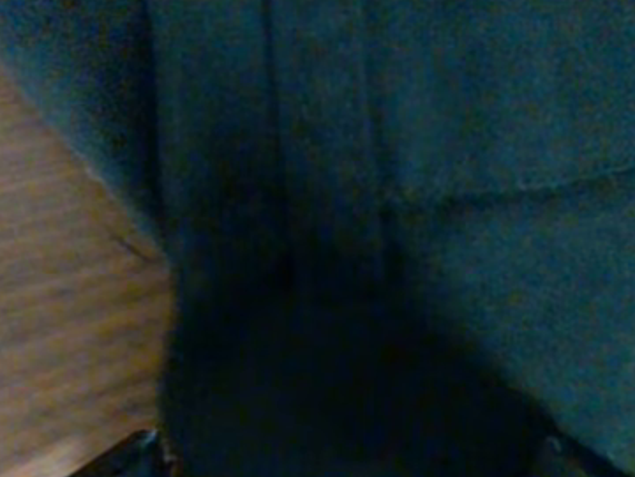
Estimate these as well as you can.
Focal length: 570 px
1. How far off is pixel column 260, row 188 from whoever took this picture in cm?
Maybe 11.1 cm.
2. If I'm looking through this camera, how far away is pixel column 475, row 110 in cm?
It's 12.7 cm away.
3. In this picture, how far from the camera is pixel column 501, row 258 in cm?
Maybe 12.6 cm.
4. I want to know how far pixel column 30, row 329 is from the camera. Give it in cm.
It's 11.0 cm away.
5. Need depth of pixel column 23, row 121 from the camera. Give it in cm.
11.2 cm or so.
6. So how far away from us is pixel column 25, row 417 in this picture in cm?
The depth is 10.8 cm.
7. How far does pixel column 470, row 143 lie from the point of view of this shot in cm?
I'd say 12.6 cm.
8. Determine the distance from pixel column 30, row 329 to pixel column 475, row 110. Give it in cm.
It comes to 10.2 cm.
